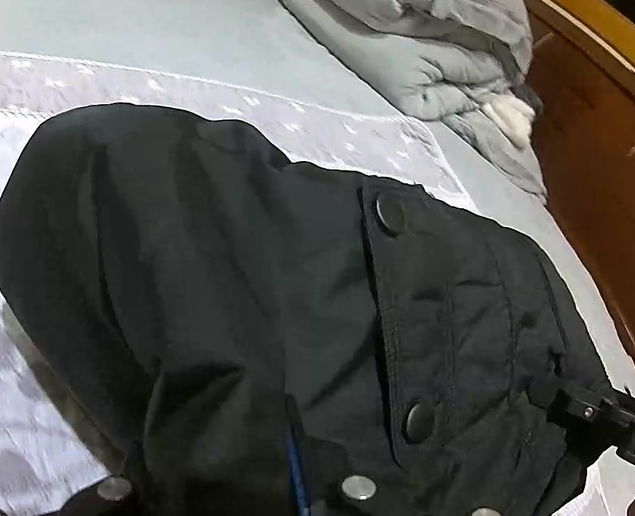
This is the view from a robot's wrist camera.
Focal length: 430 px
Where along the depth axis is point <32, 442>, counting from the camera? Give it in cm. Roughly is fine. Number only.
15
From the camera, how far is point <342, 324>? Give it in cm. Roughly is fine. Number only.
14
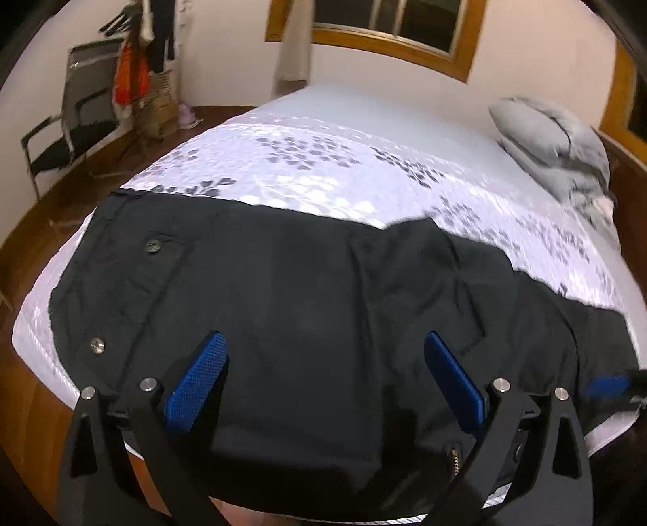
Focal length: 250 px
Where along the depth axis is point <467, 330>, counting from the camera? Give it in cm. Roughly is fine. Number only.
19
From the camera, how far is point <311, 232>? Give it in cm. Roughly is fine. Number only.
23
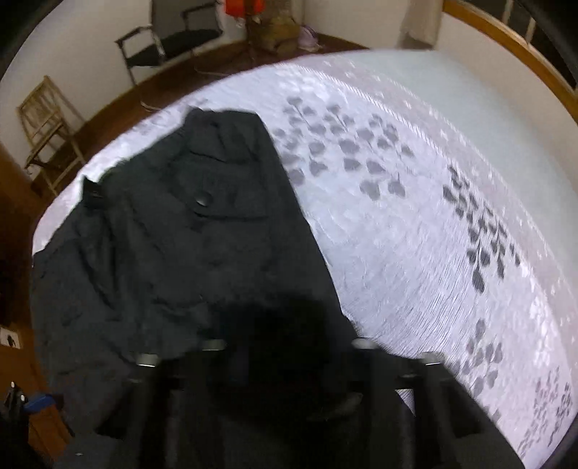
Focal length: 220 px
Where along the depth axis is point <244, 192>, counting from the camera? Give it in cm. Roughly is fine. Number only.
18
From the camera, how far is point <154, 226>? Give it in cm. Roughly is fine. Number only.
15
